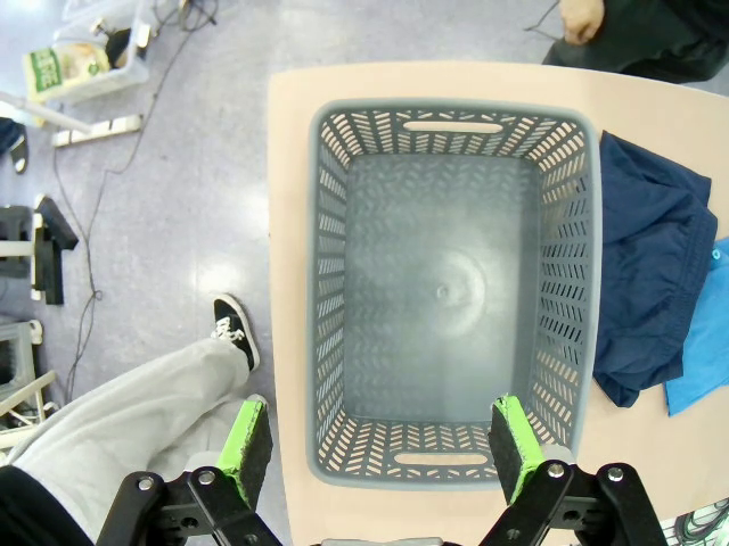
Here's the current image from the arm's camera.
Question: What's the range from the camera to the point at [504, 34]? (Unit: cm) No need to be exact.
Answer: around 118 centimetres

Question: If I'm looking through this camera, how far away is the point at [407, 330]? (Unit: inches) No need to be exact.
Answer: around 16 inches

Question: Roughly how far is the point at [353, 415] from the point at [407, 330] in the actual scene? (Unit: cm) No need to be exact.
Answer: around 11 centimetres

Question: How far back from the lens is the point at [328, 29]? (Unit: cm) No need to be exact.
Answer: around 125 centimetres

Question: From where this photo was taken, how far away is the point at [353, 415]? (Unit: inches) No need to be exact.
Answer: around 17 inches

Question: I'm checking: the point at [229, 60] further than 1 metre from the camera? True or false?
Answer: true

